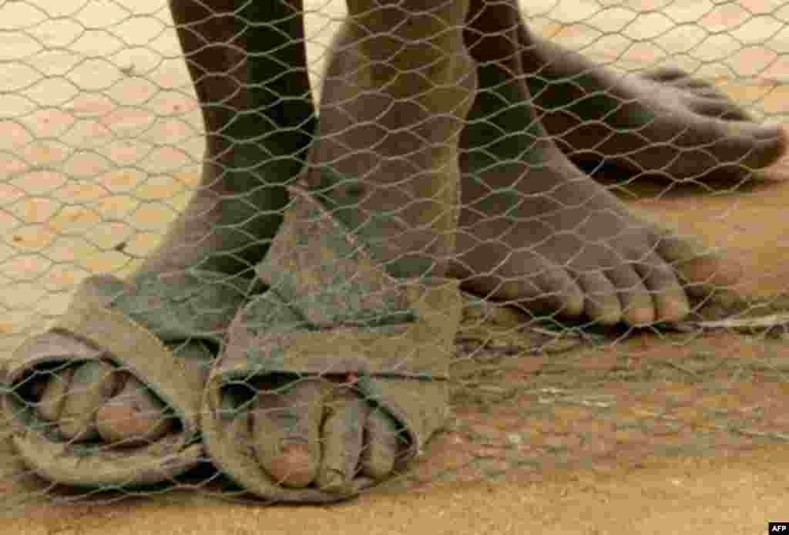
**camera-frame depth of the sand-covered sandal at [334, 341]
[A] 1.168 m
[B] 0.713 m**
[A]

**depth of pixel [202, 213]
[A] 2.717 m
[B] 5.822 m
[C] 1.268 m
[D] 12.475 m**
[C]

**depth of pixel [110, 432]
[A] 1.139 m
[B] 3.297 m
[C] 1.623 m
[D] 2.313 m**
[A]

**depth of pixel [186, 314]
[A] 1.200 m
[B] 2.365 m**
[A]

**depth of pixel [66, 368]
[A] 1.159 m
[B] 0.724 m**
[A]

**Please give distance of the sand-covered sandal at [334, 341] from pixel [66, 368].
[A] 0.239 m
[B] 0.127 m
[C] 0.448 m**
[B]

